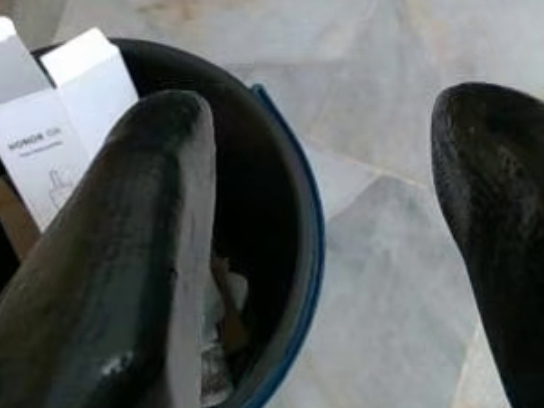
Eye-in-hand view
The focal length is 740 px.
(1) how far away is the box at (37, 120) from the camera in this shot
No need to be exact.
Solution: Approx. 50 cm.
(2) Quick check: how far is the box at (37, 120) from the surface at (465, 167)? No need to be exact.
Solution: Approx. 46 cm.
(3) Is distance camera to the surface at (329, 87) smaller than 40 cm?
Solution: No.
